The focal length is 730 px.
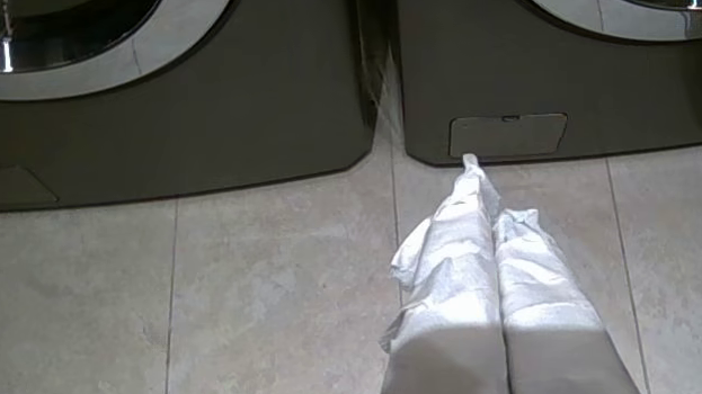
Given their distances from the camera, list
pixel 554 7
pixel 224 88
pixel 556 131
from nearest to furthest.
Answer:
pixel 554 7, pixel 224 88, pixel 556 131

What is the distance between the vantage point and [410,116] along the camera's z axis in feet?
3.49

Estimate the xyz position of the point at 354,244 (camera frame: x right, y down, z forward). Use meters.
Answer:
(0.006, 0.073, 1.129)

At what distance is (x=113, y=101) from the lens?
0.94 m

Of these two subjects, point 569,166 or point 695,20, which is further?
point 569,166

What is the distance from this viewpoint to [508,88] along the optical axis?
3.169 feet

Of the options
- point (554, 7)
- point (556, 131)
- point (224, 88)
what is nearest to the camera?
point (554, 7)

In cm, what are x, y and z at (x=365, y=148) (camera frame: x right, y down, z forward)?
(2.4, -7.5, 116.0)

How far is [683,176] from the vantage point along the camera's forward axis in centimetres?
112.1

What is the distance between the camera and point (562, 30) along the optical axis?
862mm

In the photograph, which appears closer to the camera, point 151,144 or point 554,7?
point 554,7

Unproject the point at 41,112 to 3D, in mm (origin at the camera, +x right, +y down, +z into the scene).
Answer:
(-375, -101, 951)

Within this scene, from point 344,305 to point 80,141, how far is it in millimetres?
420

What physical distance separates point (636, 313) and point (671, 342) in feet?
0.21

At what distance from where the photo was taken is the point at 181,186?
1.15 m

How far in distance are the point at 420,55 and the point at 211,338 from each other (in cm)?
50.6

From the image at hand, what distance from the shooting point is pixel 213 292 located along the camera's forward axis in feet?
3.67

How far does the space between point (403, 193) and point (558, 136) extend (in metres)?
0.25

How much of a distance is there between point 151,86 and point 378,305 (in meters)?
0.43

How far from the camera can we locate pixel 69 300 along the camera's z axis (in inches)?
44.88

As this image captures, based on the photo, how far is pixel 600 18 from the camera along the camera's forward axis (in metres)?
0.82

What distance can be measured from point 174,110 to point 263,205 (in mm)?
252
